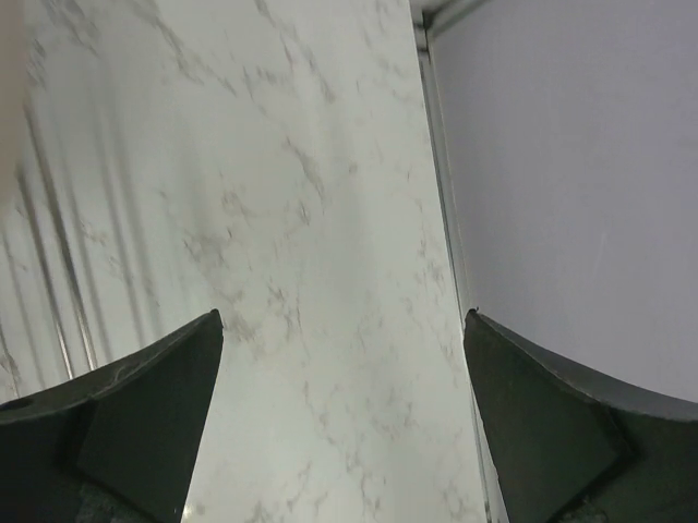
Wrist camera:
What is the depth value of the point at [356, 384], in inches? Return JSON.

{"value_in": 16.2}

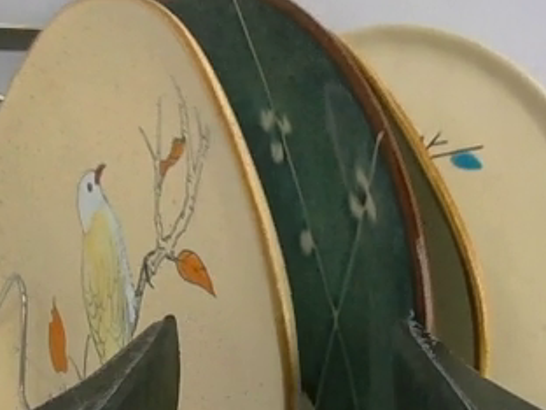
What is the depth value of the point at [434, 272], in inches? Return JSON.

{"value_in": 7.1}

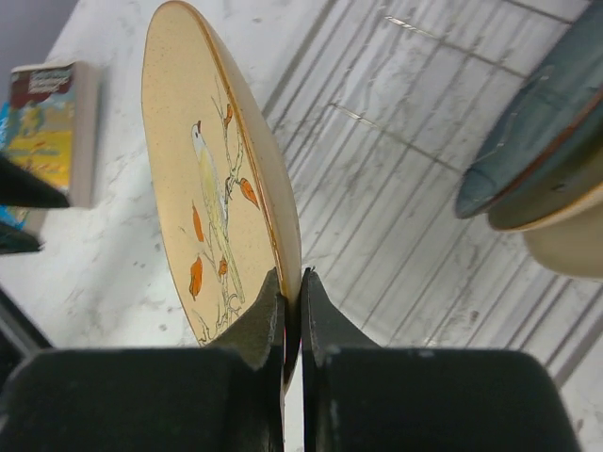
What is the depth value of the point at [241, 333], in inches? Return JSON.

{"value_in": 3.3}

